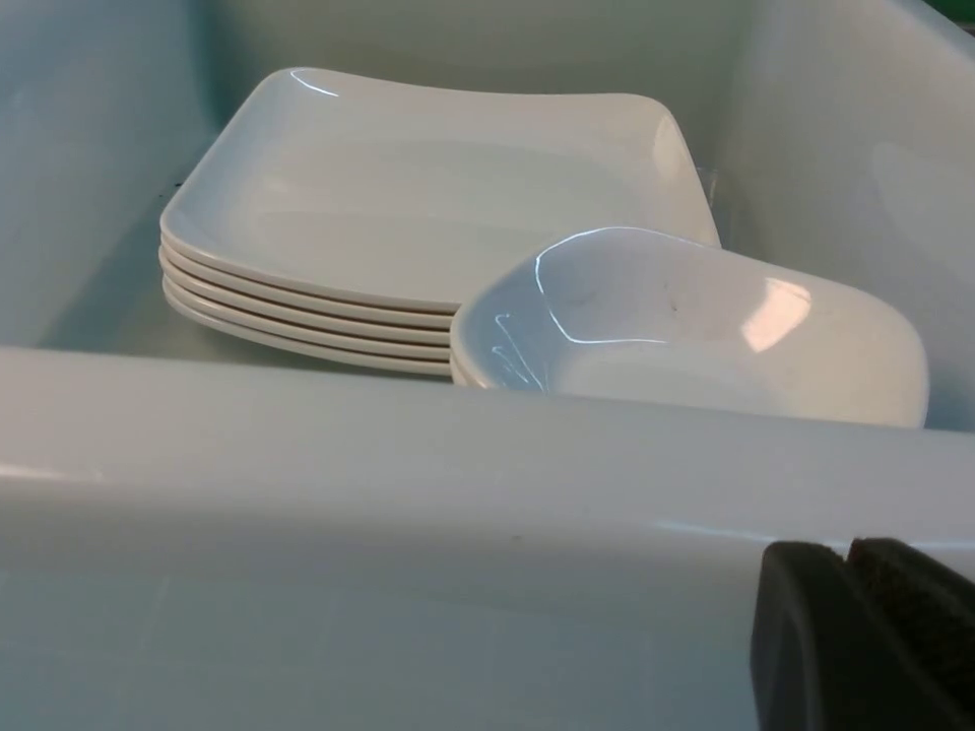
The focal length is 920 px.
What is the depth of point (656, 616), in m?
0.13
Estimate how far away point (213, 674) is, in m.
0.14
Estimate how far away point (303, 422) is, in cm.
13.2
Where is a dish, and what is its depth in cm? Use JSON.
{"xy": [641, 316], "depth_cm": 29.7}
